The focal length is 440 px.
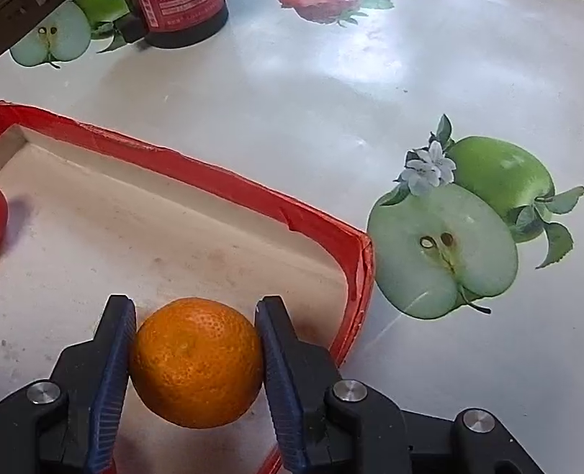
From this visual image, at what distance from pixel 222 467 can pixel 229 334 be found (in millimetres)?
54

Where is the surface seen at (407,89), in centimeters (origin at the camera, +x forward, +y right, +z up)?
(20.1, 5.8, 6.9)

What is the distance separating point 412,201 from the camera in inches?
6.72

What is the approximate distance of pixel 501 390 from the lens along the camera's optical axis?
13.1cm

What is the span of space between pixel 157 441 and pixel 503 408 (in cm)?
11.4

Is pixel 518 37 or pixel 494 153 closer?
pixel 494 153

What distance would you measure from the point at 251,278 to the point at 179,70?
137 mm

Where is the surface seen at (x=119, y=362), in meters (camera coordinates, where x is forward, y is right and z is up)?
(0.093, -0.038, -0.030)

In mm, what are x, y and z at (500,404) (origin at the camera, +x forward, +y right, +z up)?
(129, 71, -55)

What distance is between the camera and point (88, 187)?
0.611 ft

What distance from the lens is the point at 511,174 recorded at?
172 mm

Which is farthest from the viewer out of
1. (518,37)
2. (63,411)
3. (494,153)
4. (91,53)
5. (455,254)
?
(91,53)

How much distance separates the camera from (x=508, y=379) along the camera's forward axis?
0.435 feet

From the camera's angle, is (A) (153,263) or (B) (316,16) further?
(B) (316,16)

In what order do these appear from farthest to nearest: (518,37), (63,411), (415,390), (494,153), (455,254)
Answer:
1. (518,37)
2. (494,153)
3. (455,254)
4. (415,390)
5. (63,411)

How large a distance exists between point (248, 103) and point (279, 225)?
3.31 inches

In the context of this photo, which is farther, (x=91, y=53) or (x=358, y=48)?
(x=91, y=53)

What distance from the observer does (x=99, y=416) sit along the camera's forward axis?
0.073m

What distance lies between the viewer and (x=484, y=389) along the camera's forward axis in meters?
0.132

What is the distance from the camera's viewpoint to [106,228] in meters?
0.174

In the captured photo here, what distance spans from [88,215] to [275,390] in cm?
12.6

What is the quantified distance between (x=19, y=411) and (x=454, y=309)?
13.3 centimetres

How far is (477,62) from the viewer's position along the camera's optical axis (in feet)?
0.681
